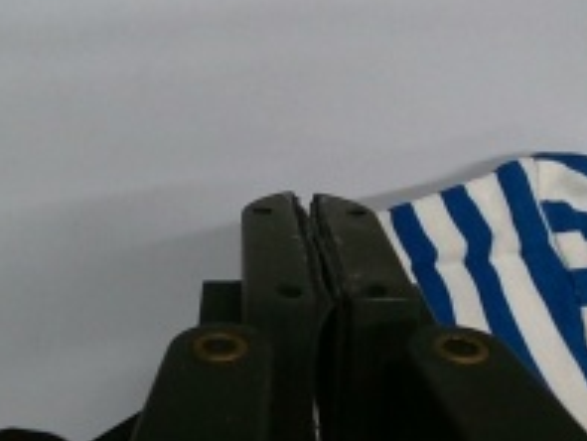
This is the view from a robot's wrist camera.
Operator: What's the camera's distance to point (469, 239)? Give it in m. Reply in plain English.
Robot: Maybe 0.162 m.
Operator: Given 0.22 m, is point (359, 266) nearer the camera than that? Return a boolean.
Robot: True
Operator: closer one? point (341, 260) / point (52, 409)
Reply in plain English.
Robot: Pretty sure it's point (341, 260).
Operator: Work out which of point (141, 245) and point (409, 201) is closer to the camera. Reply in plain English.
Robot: It looks like point (141, 245) is nearer.
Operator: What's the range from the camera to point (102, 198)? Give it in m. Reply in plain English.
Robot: 0.142 m, roughly.
